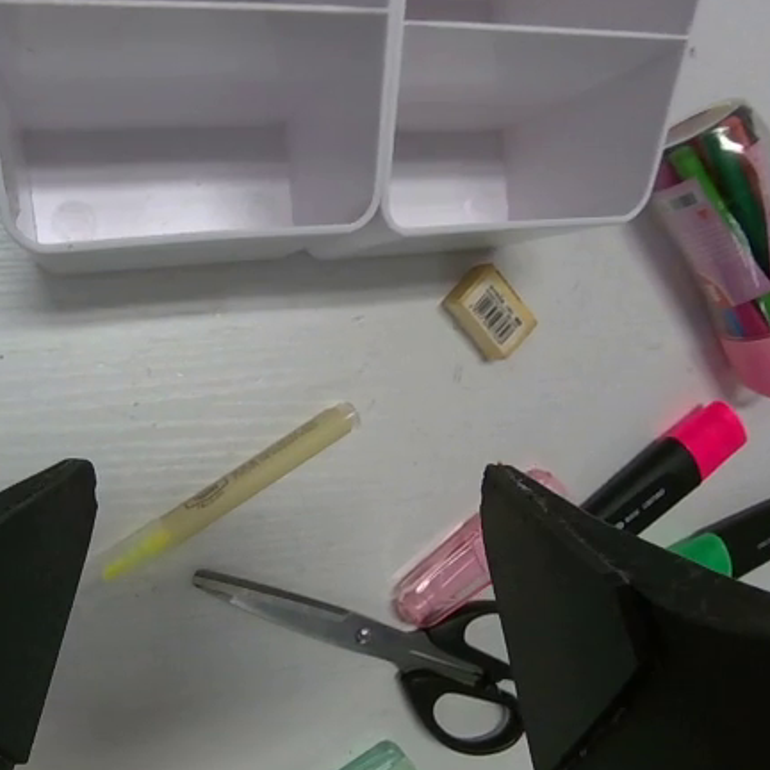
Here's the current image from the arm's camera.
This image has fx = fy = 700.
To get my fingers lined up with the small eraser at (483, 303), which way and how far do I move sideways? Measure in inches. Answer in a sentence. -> The off-center distance of the small eraser at (483, 303) from the gripper centerline is 2.9 inches right.
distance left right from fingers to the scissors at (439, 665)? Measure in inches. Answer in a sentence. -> In the left-right direction, the scissors at (439, 665) are displaced from the claw by 2.3 inches right.
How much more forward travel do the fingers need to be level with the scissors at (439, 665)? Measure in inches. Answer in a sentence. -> The forward distance from the fingertips along the gripper's pointing direction to the scissors at (439, 665) is 0.6 inches.
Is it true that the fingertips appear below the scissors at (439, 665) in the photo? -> No.
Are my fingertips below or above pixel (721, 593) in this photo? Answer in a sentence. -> The fingertips appear above pixel (721, 593) in the photo.
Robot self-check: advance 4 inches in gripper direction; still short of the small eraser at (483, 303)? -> Yes.
